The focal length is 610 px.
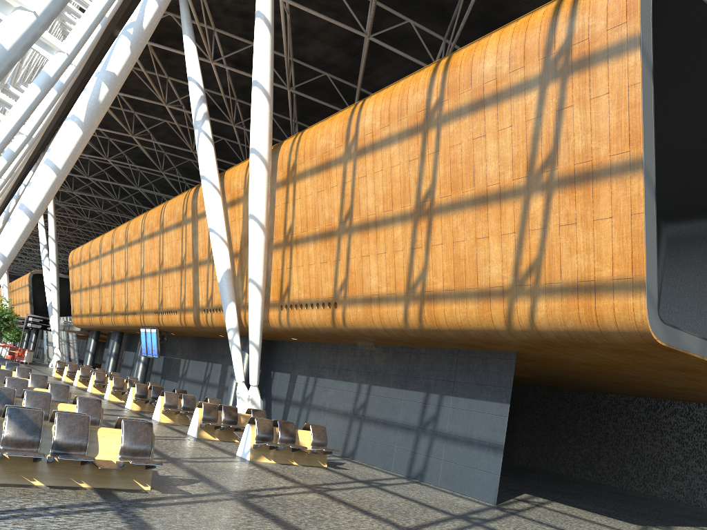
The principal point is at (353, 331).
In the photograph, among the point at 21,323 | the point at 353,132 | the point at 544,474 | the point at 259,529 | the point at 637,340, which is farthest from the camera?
the point at 21,323

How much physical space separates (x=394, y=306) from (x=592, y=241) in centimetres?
468

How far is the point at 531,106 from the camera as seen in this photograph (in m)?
9.49

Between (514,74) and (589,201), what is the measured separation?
256 centimetres

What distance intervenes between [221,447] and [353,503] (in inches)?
207

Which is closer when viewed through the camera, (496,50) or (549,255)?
(549,255)

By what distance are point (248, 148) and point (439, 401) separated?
35.2m

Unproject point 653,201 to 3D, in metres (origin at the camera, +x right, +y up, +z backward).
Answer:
(4.07, 1.75, -8.25)

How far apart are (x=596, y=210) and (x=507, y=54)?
314 centimetres

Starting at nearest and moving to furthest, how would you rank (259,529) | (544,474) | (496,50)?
(259,529) < (496,50) < (544,474)

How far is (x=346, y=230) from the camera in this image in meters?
13.9

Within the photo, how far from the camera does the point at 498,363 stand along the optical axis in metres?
12.5

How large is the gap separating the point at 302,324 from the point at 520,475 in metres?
8.95

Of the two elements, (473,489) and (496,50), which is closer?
(496,50)

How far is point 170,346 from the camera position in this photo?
29.3 metres

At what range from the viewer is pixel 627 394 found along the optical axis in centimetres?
1880

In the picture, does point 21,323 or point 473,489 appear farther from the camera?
point 21,323

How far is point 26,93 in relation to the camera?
16.3ft

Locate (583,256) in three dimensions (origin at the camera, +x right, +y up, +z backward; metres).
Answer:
(3.36, 1.09, -8.89)

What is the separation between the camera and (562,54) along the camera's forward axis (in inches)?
354

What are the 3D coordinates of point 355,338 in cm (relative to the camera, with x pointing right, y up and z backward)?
(4, -18, -1510)

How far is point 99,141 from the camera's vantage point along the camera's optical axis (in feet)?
138

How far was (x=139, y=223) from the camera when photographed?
2721cm
